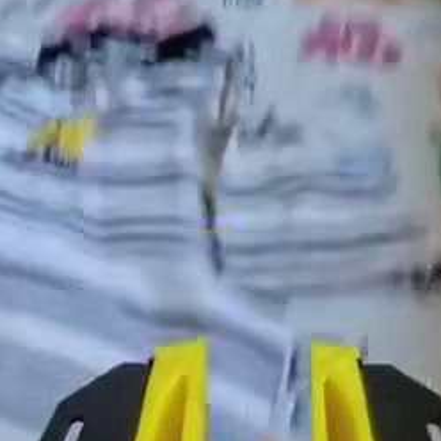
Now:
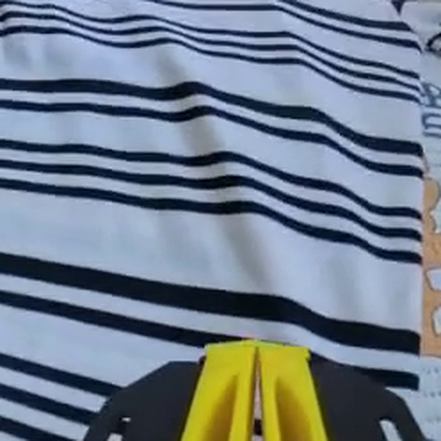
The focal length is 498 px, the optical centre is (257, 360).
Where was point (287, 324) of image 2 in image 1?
out of view
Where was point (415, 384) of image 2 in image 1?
out of view
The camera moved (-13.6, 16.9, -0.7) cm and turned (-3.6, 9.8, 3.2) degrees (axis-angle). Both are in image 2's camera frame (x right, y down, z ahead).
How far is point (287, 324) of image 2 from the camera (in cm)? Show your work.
Match in image 1: out of view, so can't triangulate
Depth by eye ~ 22.9 cm
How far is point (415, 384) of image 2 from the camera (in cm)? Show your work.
Match in image 1: out of view, so can't triangulate
Depth by eye ~ 22.6 cm
